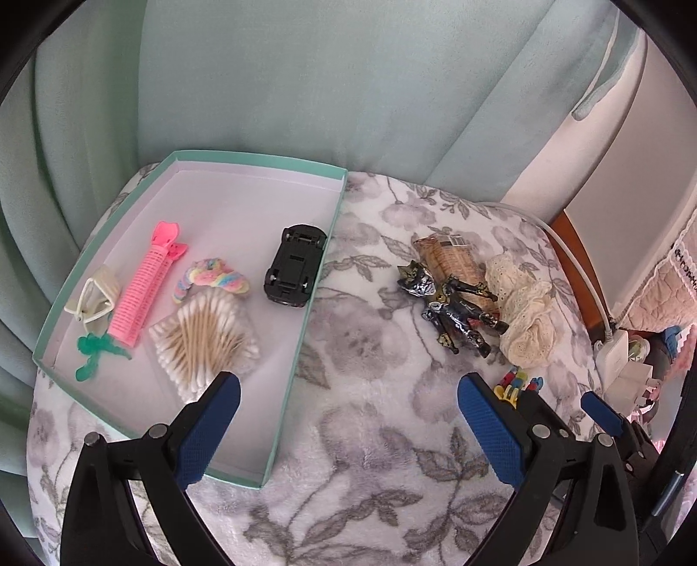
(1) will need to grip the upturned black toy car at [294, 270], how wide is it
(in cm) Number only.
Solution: 3.4
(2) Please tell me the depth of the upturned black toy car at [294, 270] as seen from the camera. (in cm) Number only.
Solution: 18.7
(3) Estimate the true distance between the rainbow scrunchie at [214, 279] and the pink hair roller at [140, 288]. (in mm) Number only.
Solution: 75
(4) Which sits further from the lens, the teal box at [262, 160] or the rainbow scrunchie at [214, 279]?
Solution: teal box
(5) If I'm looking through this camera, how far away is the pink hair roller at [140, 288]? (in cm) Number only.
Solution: 15.8
